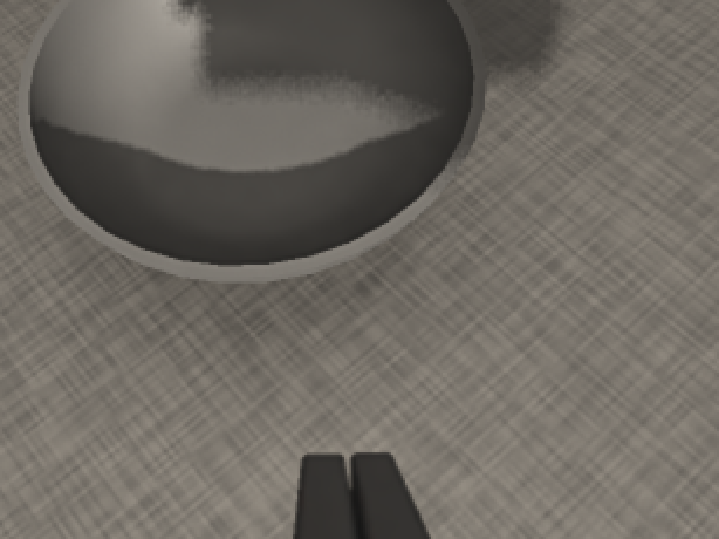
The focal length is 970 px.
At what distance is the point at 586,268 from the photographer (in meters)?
0.25

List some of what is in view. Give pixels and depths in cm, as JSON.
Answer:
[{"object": "bowl", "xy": [251, 97], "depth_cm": 26.8}]

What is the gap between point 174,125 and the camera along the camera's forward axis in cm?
26.3

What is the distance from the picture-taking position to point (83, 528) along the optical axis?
214 millimetres

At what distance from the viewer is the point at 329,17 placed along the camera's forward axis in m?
0.28

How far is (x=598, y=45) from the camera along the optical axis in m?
0.28

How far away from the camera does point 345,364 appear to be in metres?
0.23

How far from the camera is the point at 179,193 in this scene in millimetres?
252
